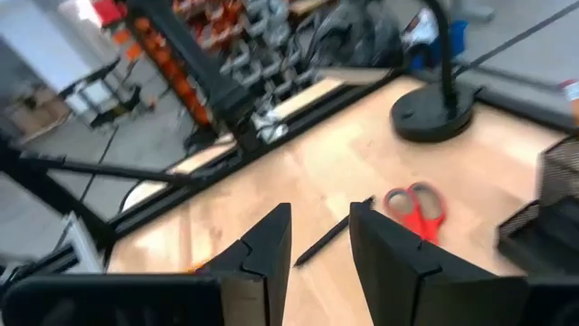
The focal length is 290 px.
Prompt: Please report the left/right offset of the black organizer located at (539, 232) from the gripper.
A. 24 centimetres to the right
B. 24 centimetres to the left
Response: A.

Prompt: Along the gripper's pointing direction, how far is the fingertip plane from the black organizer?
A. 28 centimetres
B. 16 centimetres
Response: B.

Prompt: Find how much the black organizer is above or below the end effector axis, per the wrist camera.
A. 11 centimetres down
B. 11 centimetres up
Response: A.

